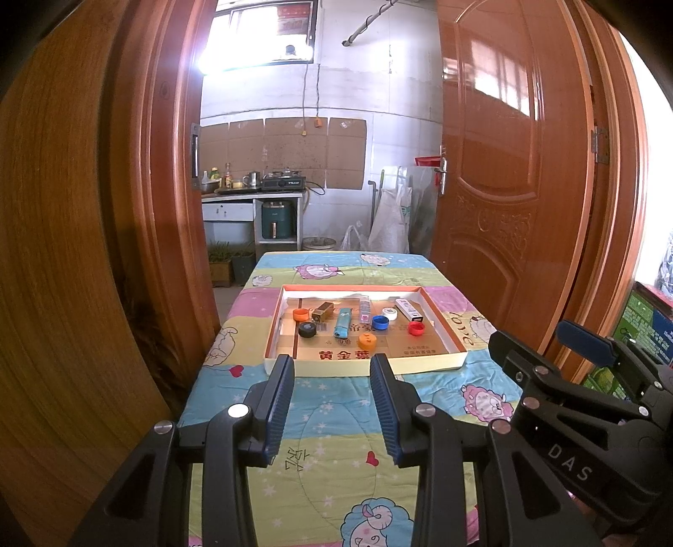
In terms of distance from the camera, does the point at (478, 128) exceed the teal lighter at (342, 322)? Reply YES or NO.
YES
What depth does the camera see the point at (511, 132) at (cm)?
around 56.6 cm
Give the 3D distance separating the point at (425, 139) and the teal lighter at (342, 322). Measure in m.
around 2.295 m
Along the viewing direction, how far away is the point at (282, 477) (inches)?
around 8.3 in
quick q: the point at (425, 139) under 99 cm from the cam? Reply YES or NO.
NO
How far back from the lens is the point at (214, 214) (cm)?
around 169.9 cm
